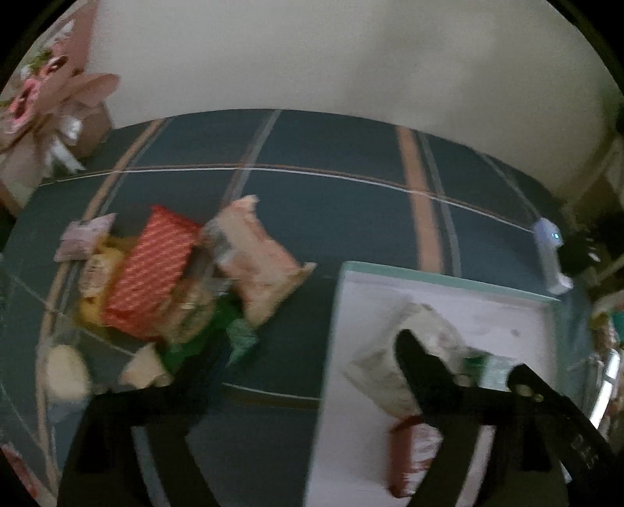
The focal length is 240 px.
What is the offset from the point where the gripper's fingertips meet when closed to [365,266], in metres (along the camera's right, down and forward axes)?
(0.041, -0.036, 0.049)

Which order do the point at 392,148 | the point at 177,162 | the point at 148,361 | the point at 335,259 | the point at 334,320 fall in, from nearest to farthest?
the point at 148,361 → the point at 334,320 → the point at 335,259 → the point at 177,162 → the point at 392,148

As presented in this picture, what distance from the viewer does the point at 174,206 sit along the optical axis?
23.2 centimetres

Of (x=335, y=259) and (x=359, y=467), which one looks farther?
(x=335, y=259)

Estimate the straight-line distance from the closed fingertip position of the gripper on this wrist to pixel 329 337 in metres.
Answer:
0.058

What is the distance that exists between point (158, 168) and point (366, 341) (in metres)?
0.331

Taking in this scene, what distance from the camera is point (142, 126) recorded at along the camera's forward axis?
0.319 meters

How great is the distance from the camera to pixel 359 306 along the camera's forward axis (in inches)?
7.61

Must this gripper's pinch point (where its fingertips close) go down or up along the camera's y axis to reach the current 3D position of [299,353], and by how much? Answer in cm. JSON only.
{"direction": "down", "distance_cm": 3.2}

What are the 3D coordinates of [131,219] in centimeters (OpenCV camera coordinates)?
(-21.6, -5.8, 22.3)

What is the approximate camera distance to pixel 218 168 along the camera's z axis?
25.8 centimetres

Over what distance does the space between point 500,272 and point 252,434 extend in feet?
1.005

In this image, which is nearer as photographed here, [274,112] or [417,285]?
[417,285]

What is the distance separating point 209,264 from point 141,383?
0.398 feet

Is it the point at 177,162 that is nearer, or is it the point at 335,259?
the point at 335,259

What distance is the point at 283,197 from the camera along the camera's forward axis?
241 millimetres

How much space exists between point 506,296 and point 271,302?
9.22 inches

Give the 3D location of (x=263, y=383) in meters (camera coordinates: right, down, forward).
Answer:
(-0.036, 0.089, 0.165)

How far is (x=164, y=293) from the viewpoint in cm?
17.9

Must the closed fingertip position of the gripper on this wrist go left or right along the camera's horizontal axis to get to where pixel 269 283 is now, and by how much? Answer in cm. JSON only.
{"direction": "left", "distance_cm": 2.9}

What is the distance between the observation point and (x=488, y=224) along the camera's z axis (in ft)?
0.817

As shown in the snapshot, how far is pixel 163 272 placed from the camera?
18.3 cm

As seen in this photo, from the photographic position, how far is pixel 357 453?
0.463 ft

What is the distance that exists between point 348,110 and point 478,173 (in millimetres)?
236

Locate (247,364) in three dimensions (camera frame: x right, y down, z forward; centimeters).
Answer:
(-5.0, 7.5, 17.0)

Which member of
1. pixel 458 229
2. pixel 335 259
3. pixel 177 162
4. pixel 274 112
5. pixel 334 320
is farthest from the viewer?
pixel 274 112

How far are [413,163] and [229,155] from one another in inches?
9.67
